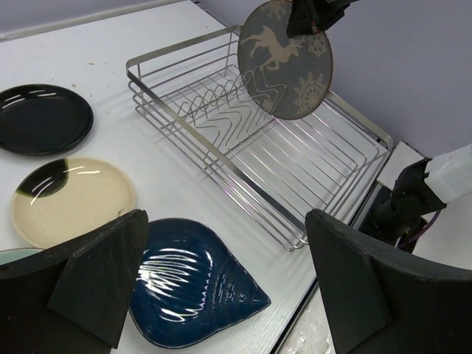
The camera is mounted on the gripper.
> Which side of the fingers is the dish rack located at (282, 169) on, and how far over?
right 9.4 centimetres
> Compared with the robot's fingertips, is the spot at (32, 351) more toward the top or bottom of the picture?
bottom
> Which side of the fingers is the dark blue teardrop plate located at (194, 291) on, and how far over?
left 5.0 centimetres
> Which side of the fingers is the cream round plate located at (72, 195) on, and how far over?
left 23.1 centimetres
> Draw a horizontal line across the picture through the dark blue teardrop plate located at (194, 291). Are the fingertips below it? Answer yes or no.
no
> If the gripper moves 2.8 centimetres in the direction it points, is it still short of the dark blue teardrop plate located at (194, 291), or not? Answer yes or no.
yes
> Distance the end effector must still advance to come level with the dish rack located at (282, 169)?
about 29.3 centimetres
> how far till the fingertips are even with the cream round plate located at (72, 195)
about 16.2 centimetres
